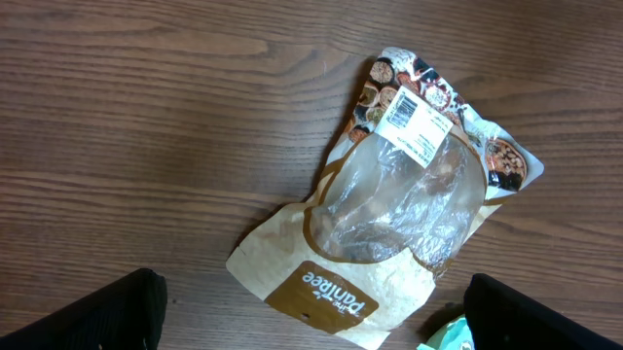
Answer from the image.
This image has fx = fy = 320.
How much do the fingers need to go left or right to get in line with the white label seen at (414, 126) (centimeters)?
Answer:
right 7.0 centimeters
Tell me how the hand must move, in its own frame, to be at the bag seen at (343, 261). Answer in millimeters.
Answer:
right 22 millimeters, down 79 millimeters and forward 102 millimeters
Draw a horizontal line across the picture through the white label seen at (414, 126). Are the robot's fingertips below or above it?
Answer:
below
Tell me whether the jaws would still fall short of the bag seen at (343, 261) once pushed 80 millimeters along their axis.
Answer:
yes
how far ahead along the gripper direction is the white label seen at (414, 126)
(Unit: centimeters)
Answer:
about 13.9 centimeters
